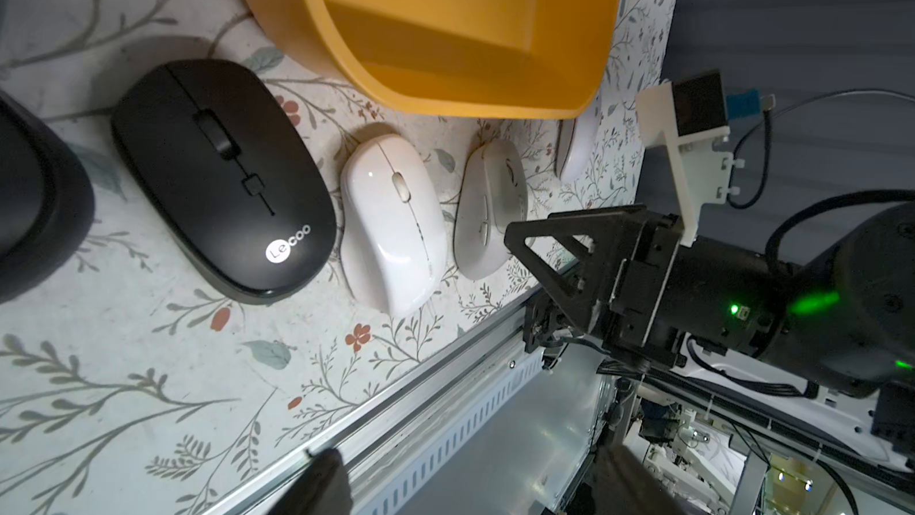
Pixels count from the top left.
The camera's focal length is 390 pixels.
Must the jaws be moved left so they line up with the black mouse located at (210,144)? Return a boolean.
True
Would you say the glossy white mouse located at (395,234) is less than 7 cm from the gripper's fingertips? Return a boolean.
False
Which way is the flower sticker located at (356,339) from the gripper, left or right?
Left
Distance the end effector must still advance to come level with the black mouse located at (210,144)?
7.4 cm
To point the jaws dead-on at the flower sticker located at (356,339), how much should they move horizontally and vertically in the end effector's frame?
Left 7.0 cm, down 7.1 cm
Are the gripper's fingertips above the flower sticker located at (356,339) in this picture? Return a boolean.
False
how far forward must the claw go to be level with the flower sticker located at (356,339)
13.1 cm
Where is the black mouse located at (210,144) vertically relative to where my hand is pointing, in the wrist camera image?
Up 5.7 cm
